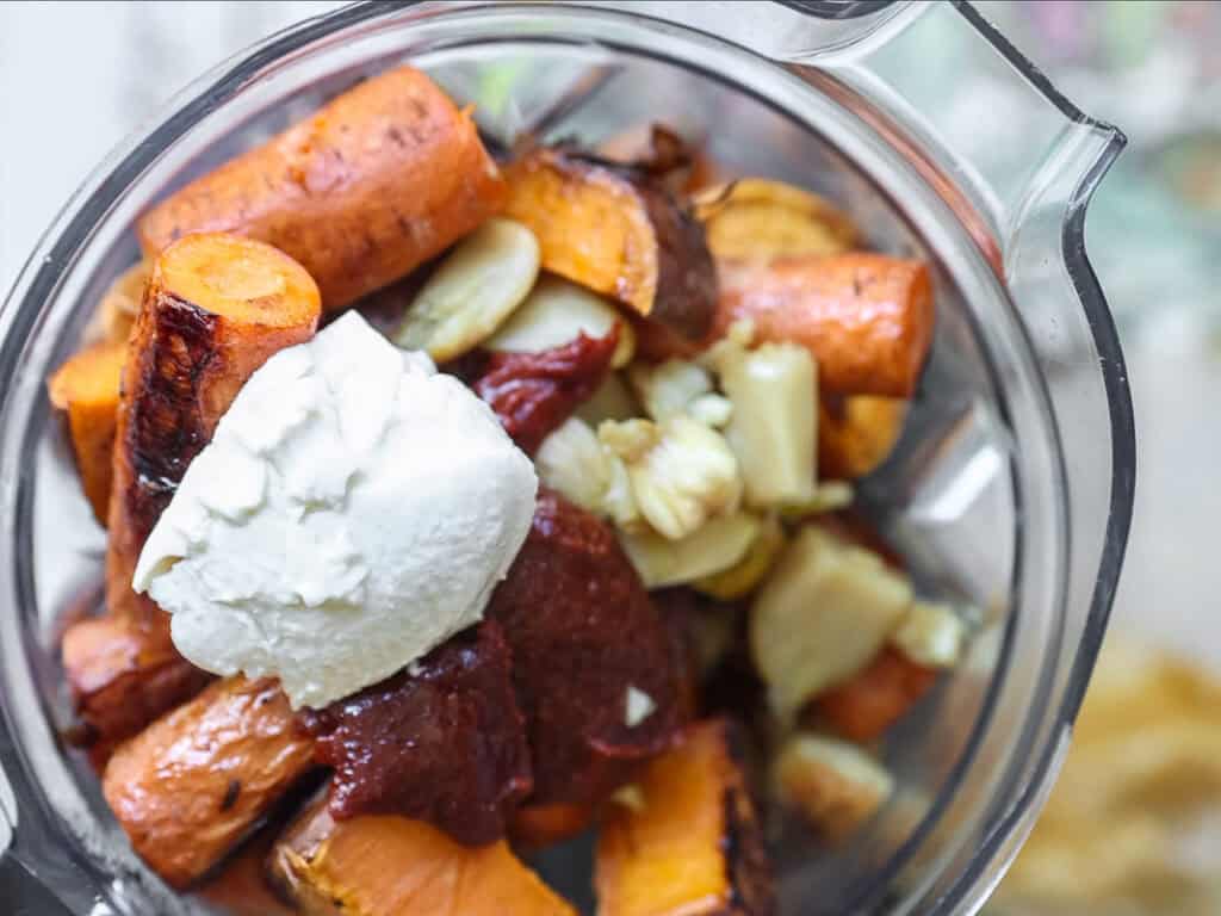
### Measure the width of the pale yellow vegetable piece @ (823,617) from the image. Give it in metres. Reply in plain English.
The pale yellow vegetable piece @ (823,617) has a width of 0.020 metres.

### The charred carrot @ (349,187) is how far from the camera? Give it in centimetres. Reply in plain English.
From where the picture was taken, the charred carrot @ (349,187) is about 26.7 centimetres away.

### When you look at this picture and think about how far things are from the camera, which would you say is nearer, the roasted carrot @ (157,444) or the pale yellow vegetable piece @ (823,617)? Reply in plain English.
Between the roasted carrot @ (157,444) and the pale yellow vegetable piece @ (823,617), the one closer to the camera is the roasted carrot.

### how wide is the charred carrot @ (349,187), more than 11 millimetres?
Yes

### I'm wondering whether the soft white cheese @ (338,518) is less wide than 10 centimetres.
Yes

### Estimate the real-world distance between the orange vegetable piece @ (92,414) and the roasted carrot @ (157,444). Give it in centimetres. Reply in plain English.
The orange vegetable piece @ (92,414) and the roasted carrot @ (157,444) are 2.5 centimetres apart.

